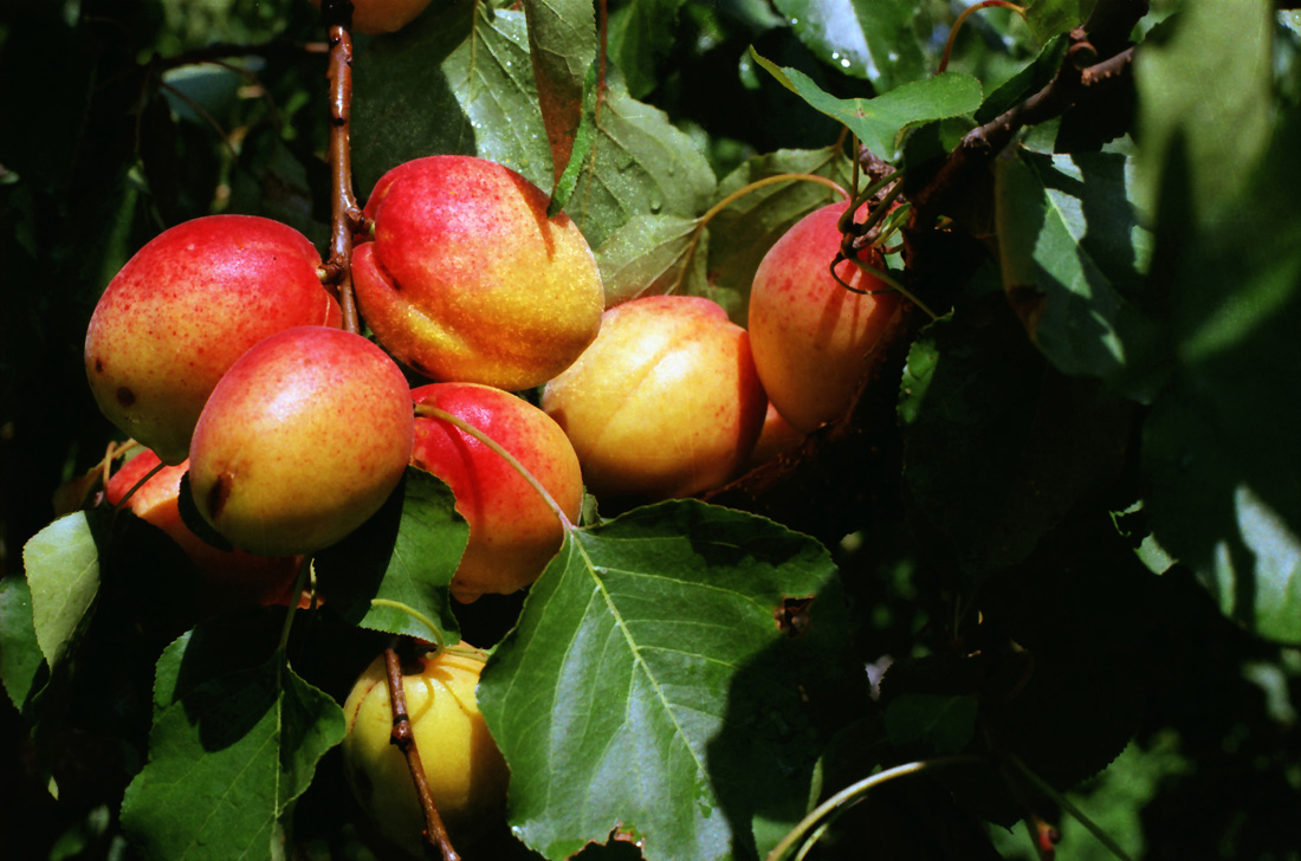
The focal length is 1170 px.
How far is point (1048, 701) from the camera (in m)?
0.26
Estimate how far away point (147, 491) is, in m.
0.28
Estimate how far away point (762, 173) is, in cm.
33.3
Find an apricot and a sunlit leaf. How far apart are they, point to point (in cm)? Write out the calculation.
Apricot: pixel (195, 318), depth ≈ 22.6 cm
Sunlit leaf: pixel (886, 105), depth ≈ 22.6 cm
Gap across the image ≈ 14.0 cm
Depth gap = 22.6 - 22.6 = 0.0 cm
Straight-line distance = √(gap across the image² + depth gap²) = √(14.0² + 0.0²) = 14.0 cm
